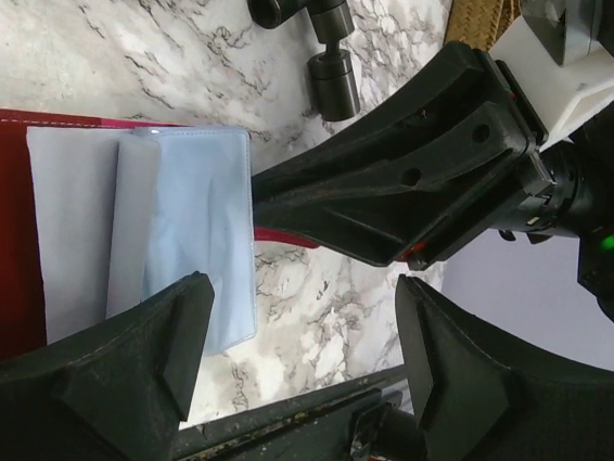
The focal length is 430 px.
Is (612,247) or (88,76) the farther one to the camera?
(612,247)

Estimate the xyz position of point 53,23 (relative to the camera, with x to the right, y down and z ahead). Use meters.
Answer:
(-0.084, -0.069, 0.142)

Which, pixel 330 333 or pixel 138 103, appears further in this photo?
pixel 330 333

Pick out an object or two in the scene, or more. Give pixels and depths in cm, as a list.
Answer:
- top sleeve [188, 237]: 16.5 cm

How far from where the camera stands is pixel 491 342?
85mm

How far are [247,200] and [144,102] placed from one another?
5.8cm

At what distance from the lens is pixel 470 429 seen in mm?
75

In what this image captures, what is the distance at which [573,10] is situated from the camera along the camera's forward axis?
0.455ft

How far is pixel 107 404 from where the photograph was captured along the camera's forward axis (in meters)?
0.078

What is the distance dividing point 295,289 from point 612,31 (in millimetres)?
236

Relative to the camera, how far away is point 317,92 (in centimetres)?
28.0

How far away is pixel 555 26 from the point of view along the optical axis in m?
0.151

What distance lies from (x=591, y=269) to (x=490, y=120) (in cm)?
13.1

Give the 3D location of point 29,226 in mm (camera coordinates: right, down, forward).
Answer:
(-92, -1, 143)

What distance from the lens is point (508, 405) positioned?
0.196 ft

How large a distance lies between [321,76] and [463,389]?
0.230 meters

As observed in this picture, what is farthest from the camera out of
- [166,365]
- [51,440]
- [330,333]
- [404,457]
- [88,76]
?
[404,457]

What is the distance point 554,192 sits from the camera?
0.210m
